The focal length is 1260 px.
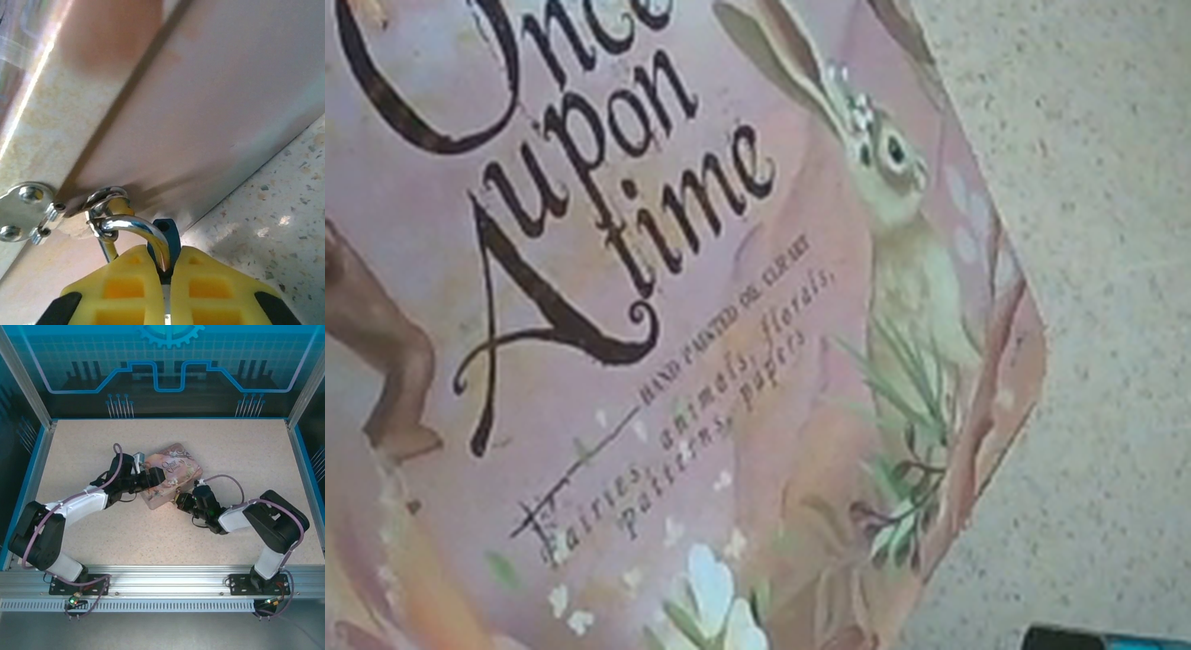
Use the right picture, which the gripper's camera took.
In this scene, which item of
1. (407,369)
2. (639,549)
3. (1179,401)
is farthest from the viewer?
(1179,401)

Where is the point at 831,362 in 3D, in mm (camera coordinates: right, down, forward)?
(11, 6, 193)

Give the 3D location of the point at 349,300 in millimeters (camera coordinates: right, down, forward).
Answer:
(-42, -3, 127)

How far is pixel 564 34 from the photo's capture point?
161mm

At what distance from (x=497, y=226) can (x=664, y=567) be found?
1.86 inches

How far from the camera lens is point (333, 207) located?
128 mm

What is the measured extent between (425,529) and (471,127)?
48 mm

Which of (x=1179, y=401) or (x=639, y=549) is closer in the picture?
(x=639, y=549)

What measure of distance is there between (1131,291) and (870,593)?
37.6 cm

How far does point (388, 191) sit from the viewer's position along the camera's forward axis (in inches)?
5.29

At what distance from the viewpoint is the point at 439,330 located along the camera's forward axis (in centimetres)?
13.5

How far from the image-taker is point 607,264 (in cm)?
15.9

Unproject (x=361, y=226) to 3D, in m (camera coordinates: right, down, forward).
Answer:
(-0.042, -0.010, 0.130)

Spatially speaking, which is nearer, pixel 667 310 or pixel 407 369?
pixel 407 369

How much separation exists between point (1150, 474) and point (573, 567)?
417 mm

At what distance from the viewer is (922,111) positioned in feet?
0.74

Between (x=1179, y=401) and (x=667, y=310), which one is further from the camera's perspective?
(x=1179, y=401)

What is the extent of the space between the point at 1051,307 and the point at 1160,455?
0.337ft

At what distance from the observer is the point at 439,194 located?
14.0 centimetres

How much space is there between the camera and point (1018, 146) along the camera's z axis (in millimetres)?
479

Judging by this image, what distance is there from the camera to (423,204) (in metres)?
0.14

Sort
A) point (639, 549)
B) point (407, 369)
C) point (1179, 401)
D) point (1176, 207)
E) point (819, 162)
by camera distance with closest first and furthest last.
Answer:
1. point (407, 369)
2. point (639, 549)
3. point (819, 162)
4. point (1179, 401)
5. point (1176, 207)

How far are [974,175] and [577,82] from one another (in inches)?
3.85
